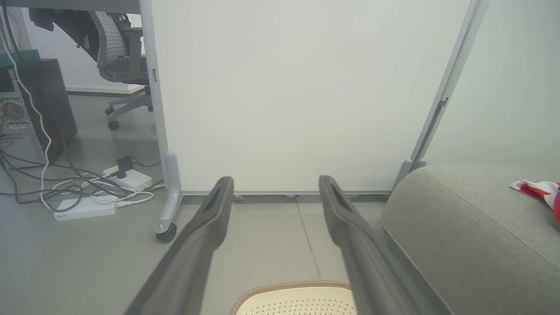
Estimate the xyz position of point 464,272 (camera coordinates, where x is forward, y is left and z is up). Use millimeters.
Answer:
(410, -374, -245)

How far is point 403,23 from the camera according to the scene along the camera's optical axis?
609mm

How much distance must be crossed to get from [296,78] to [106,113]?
1.741 metres

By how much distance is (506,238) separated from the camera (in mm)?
361

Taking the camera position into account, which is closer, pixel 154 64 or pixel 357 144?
pixel 154 64

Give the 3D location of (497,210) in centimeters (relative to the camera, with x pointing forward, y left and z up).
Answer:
(40.4, -43.3, -11.9)

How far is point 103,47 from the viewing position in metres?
1.083

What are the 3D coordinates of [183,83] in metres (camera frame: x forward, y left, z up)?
(0.594, 0.268, 0.189)

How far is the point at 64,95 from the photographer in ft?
3.616

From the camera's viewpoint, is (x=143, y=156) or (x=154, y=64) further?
(x=143, y=156)

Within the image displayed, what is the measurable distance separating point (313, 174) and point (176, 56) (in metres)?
0.588

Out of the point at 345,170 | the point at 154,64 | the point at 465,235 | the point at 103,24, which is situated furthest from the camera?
the point at 103,24

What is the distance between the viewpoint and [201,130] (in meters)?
0.672

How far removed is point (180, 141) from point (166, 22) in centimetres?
32.9

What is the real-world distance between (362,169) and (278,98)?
446 millimetres

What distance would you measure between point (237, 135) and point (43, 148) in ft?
2.958

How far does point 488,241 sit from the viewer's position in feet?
1.252

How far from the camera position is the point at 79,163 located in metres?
0.992

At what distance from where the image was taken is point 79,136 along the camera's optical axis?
4.099 feet

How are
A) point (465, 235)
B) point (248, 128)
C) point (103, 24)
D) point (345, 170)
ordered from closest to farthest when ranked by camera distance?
point (465, 235)
point (248, 128)
point (345, 170)
point (103, 24)

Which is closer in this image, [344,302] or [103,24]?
[344,302]

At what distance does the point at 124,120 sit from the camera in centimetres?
154.9

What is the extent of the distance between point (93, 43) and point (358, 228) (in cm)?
170.1
